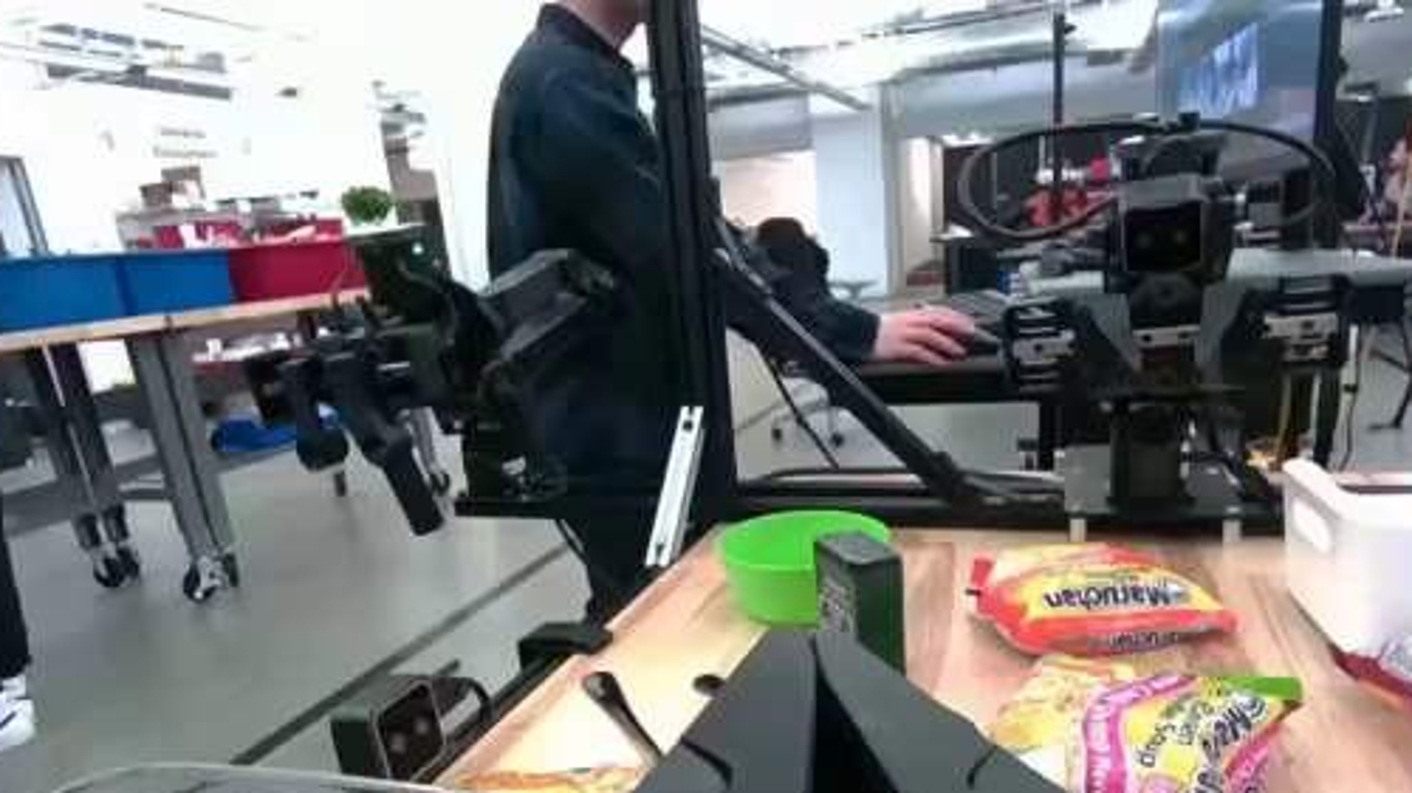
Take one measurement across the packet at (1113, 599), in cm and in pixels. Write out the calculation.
Actual size ≈ 13.4 cm
Edge pixels: (975, 599), (1212, 599)
Apparent size = 1212 − 975 = 237 px
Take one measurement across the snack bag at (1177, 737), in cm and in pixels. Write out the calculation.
Actual size ≈ 10.3 cm
Edge pixels: (1036, 669), (1257, 776)
Apparent size = √((1257 − 1036)² + (776 − 669)²) = 246 px
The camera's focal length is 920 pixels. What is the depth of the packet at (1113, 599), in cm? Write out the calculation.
Distance = focal length × actual size ÷ apparent size = 920 × 13.4 ÷ 237 = 52.0 cm
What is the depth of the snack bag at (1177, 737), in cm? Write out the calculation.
Distance = focal length × actual size ÷ apparent size = 920 × 10.3 ÷ 246 = 38.5 cm
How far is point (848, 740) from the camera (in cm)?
8.1
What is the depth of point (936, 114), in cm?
426.5
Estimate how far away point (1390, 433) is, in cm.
370.7
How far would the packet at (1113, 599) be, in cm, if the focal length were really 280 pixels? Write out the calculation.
Distance = focal length × actual size ÷ apparent size = 280 × 13.4 ÷ 237 = 15.8 cm
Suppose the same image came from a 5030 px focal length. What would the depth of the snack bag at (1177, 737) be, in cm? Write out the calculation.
Distance = focal length × actual size ÷ apparent size = 5030 × 10.3 ÷ 246 = 210.6 cm
